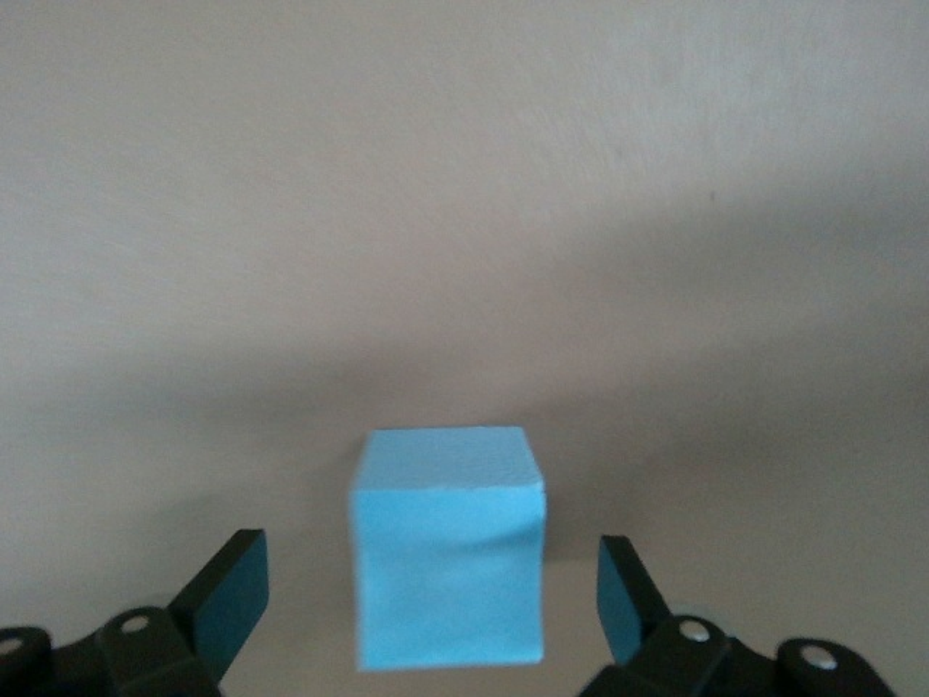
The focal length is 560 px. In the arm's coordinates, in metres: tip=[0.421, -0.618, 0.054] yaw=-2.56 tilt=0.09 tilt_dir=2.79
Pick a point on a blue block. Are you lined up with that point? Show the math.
Blue block: pixel (446, 568)
Going straight down, the gripper lands at: (433, 567)
Offset right in the image ≈ 0.004 m
Offset up in the image ≈ 0.006 m
Image right, in the arm's axes = (cos(yaw), sin(yaw)) = (cos(-2.56), sin(-2.56)) = (-0.836, -0.549)
Image up, in the arm's axes = (-sin(yaw), cos(yaw)) = (0.549, -0.836)
Move = offset right × image right + offset up × image up = 0.004 × (-0.836, -0.549) + 0.006 × (0.549, -0.836) = (0.000, -0.007) m
Target = tip + move = (0.421, -0.618) + (0.000, -0.007) = (0.421, -0.625) m
Length of the move = √(0.000² + (-0.007)²) = 0.007 m
Lined up (within 0.02 m)? 0.007 < 0.02, so yes
